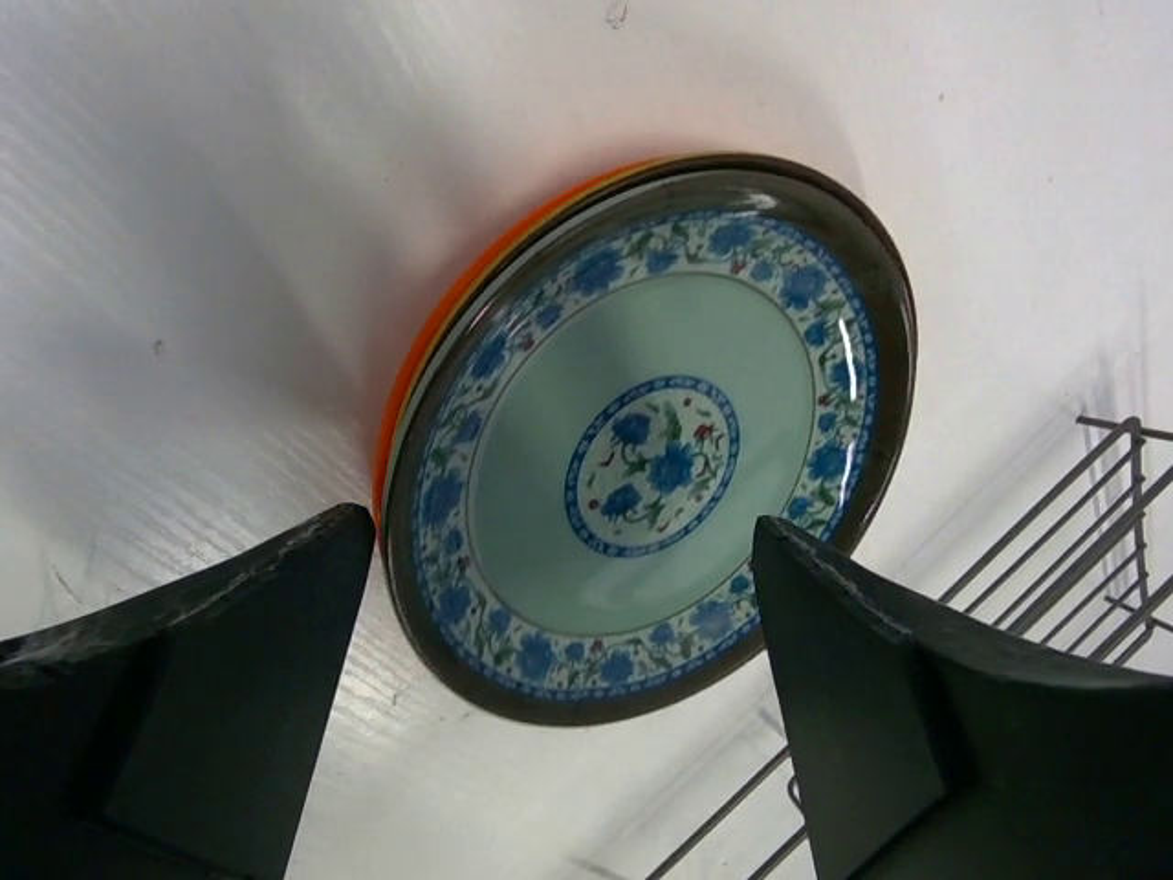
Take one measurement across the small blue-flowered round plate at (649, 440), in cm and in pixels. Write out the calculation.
Physical size ≈ 15.1 cm
Edge pixels: (435, 669), (860, 203)
Apparent size = √((860 - 435)² + (669 - 203)²) = 631 px
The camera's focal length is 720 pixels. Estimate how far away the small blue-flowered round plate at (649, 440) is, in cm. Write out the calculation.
Depth = focal length × physical size / apparent size = 720 × 15.1 / 631 = 17.2 cm
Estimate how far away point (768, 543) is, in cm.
13.8
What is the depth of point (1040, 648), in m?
0.079
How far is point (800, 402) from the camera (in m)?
0.201
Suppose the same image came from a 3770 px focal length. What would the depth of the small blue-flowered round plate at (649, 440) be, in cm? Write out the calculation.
Depth = focal length × physical size / apparent size = 3770 × 15.1 / 631 = 90.2 cm
